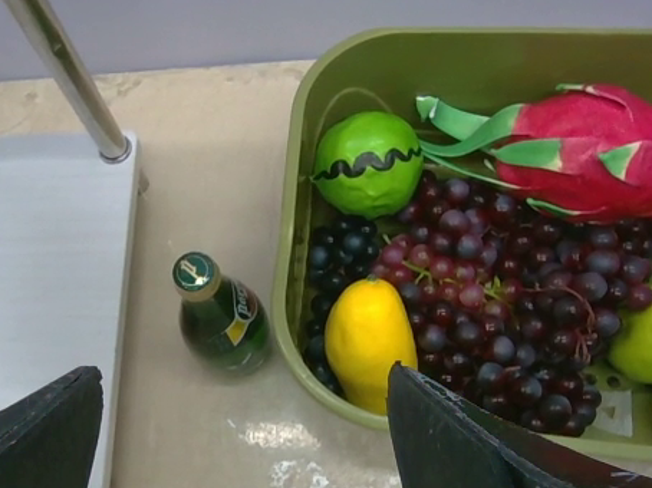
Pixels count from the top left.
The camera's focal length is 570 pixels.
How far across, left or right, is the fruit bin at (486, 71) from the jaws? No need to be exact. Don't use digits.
right eighteen centimetres
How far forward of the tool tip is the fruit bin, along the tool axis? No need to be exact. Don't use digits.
thirty-two centimetres
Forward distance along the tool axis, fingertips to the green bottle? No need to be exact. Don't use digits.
sixteen centimetres
